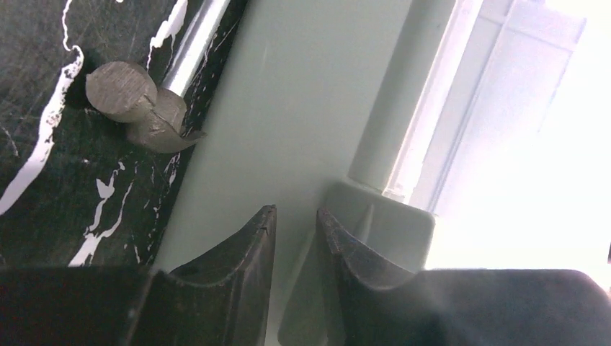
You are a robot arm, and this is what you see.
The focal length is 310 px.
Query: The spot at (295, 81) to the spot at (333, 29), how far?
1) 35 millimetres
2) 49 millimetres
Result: 1
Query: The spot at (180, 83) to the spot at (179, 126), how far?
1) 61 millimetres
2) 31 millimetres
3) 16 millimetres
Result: 3
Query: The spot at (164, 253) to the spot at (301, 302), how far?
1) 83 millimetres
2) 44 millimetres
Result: 1
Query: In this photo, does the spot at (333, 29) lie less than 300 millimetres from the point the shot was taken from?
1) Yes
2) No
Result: 1
